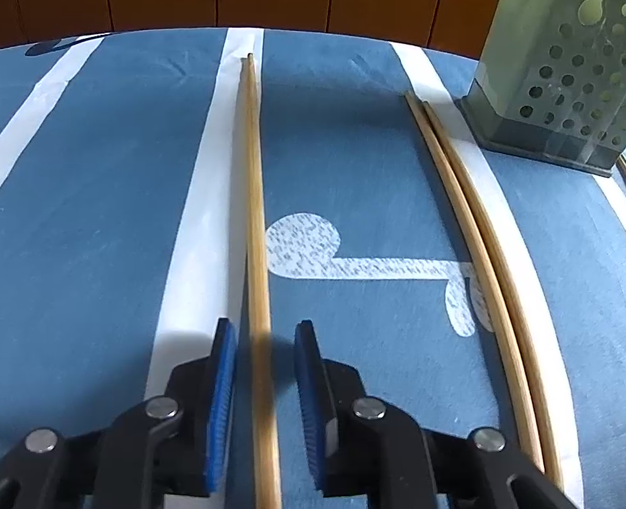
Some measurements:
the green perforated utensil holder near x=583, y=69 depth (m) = 0.17
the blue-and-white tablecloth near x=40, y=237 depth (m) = 0.14
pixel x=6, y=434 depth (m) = 0.09
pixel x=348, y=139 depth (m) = 0.20
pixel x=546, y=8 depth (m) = 0.15
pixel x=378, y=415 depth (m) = 0.08
